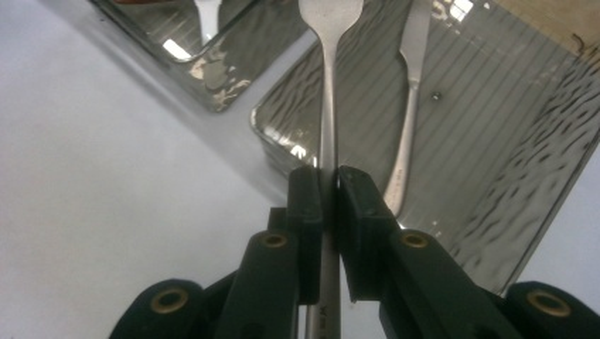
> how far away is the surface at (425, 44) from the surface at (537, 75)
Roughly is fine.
0.10 metres
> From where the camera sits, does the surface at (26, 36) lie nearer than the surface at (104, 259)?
no
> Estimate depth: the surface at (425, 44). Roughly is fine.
0.25 metres
